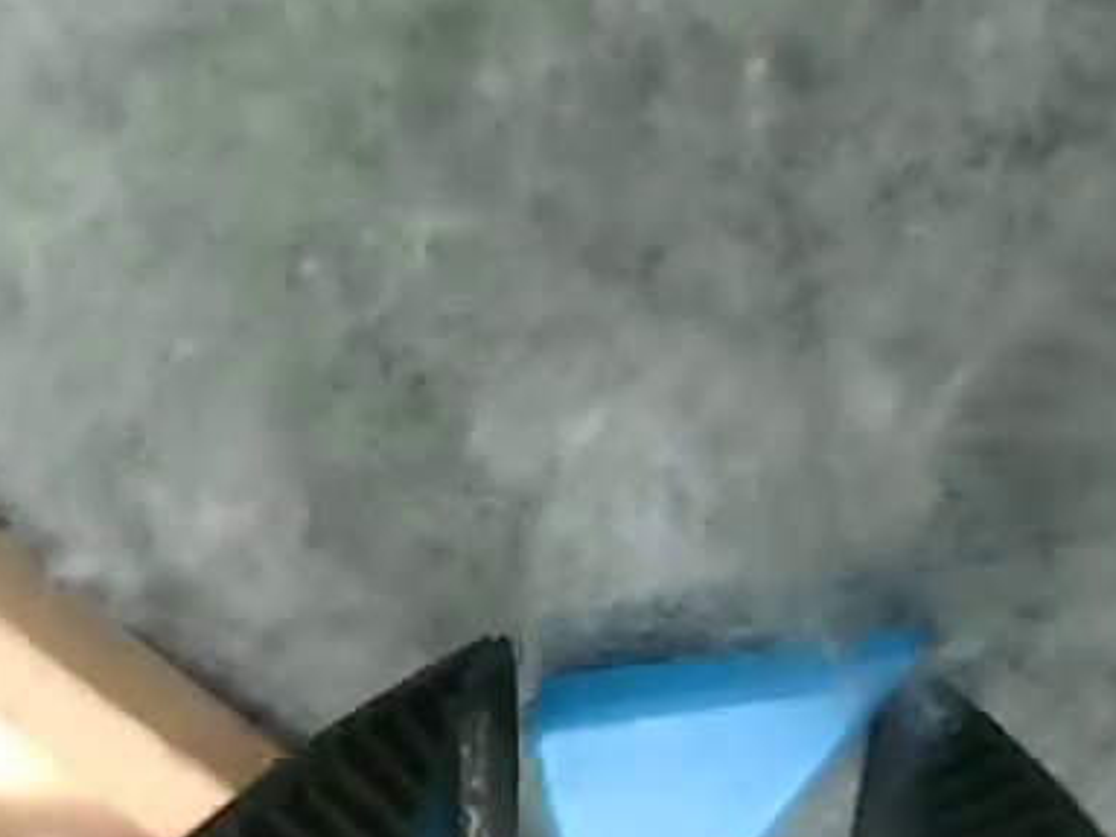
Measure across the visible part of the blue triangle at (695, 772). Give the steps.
Real size: about 2.3 cm
Opposite edges: (578, 671), (768, 835)
Apparent size = sqrt((768 - 578)^2 + (835 - 671)^2) = 251 px
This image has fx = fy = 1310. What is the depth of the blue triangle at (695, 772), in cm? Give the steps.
Depth = focal length * real size / apparent size = 1310 * 2.3 / 251 = 12.0 cm
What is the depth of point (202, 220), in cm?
10.9
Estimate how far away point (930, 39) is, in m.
0.098
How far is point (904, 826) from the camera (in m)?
0.106
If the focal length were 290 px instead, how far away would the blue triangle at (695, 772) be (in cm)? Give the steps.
Depth = focal length * real size / apparent size = 290 * 2.3 / 251 = 2.7 cm
